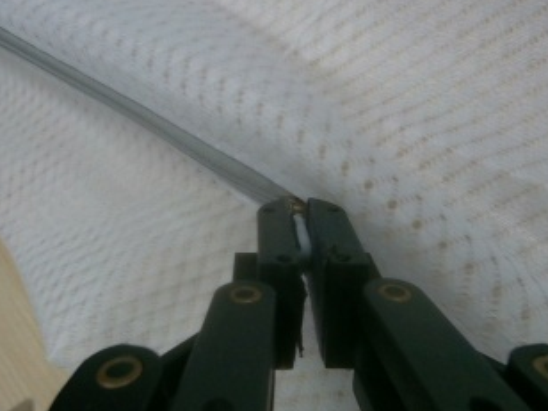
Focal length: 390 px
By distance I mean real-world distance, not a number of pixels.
Q: So how far is point column 539, row 15 from point column 230, row 56?
A: That's roughly 9.2cm.
Q: Please report the distance between the lens and point column 539, row 15.
A: The camera is 11.1cm from point column 539, row 15.
Q: Depth of the closed zipper at pixel column 107, row 93 from the viewer?
A: I'd estimate 15.9cm.
Q: Length of the straight line joining point column 77, row 216 and the closed zipper at pixel column 107, row 93?
A: roughly 5.4cm
Q: Distance from camera to point column 77, row 216: does it exceed 30cm? Answer yes or no.
A: no
